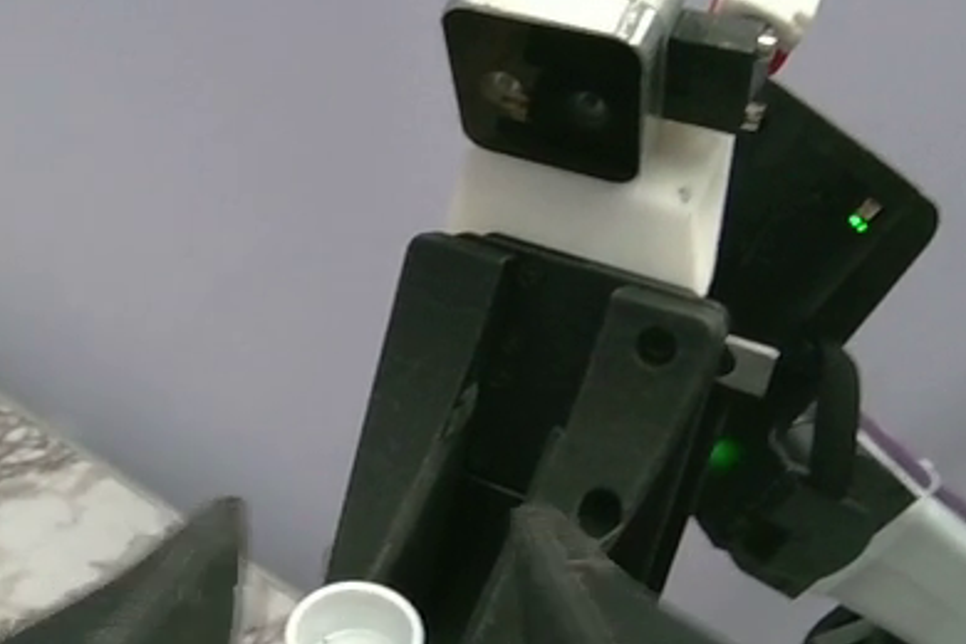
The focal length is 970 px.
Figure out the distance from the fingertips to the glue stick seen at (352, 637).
1.7 centimeters
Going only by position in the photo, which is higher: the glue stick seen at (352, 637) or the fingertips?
the fingertips
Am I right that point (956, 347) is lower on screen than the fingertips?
no
